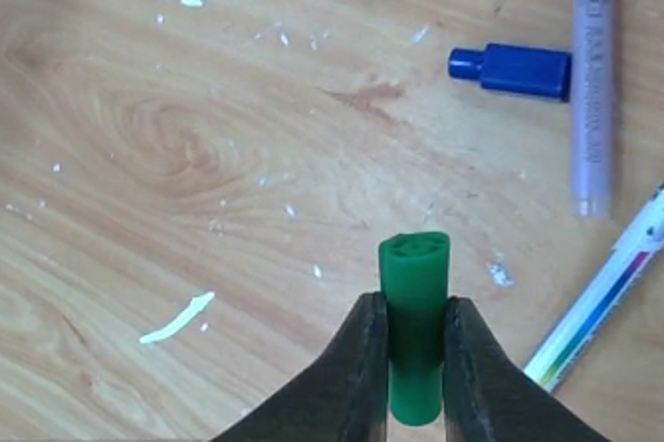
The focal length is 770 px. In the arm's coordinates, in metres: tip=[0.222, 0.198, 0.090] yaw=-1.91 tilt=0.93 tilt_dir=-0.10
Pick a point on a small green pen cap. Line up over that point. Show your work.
Small green pen cap: pixel (411, 260)
Where the gripper would land: (485, 285)
Error right in the picture ≈ 0.009 m (measured in the arm's xy plane; from this camera angle, the point appears left of the landing spot)
Error up in the picture ≈ 0.011 m
Picture right, in the arm's axes = (cos(yaw), sin(yaw)) = (cos(-1.91), sin(-1.91)) = (-0.333, -0.943)
Picture up, in the arm's axes = (-sin(yaw), cos(yaw)) = (0.943, -0.333)
Move = error right · picture right + error up · picture up = 0.009 · (-0.333, -0.943) + 0.011 · (0.943, -0.333) = (0.007, -0.012) m
New position = tip + move = (0.222, 0.198) + (0.007, -0.012) = (0.229, 0.186) m
Length of the move = √(0.007² + (-0.012)²) = 0.014 m
Lined up already (within 0.02 m)? 0.014 < 0.02, so yes
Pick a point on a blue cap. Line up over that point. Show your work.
Blue cap: pixel (512, 68)
Where the gripper would land: (485, 285)
Error right in the picture ≈ 0.011 m
Error up in the picture ≈ 0.060 m
Picture right, in the arm's axes = (cos(yaw), sin(yaw)) = (cos(-1.91), sin(-1.91)) = (-0.333, -0.943)
Picture up, in the arm's axes = (-sin(yaw), cos(yaw)) = (0.943, -0.333)
Move = error right · picture right + error up · picture up = 0.011 · (-0.333, -0.943) + 0.060 · (0.943, -0.333) = (0.053, -0.030) m
New position = tip + move = (0.222, 0.198) + (0.053, -0.030) = (0.275, 0.168) m
Length of the move = √(0.053² + (-0.030)²) = 0.061 m
Lined up already (within 0.02 m)? 0.061 ≥ 0.02, so no
